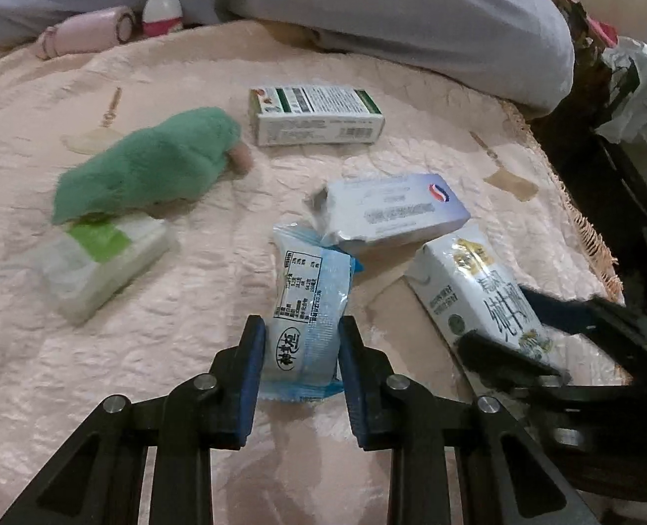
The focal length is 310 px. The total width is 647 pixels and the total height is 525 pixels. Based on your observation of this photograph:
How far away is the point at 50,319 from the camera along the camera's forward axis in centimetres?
11.4

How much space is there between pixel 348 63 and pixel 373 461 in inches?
13.87

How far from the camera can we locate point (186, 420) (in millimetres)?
63

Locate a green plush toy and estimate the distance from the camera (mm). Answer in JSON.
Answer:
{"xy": [151, 167], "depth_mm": 143}

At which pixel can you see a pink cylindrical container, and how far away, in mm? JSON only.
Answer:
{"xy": [86, 31], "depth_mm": 202}

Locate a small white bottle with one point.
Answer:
(162, 4)

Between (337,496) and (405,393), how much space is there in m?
0.081

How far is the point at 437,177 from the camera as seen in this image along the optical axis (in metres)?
0.211

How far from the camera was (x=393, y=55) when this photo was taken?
273 mm

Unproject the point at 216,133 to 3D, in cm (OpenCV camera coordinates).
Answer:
(-6.3, -7.7, 16.3)

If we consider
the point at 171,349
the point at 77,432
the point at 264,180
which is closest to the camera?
the point at 77,432

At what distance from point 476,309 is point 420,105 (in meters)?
0.246

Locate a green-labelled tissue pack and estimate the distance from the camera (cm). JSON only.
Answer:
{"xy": [99, 266], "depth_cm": 12.6}

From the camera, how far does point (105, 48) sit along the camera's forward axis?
0.228 m

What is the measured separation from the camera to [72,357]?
0.362 ft

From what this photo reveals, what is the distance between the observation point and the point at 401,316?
17.1 centimetres

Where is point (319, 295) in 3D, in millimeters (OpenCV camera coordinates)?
(-1, 13, 125)

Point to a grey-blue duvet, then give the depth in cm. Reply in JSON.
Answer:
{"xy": [404, 4], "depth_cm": 21.0}

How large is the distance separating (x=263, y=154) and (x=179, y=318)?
13.8 cm

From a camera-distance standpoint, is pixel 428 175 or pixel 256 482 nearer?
pixel 256 482

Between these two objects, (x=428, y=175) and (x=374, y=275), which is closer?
(x=374, y=275)

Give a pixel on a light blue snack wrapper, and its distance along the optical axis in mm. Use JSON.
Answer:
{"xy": [309, 321], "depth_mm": 121}

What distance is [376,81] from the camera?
0.286 m
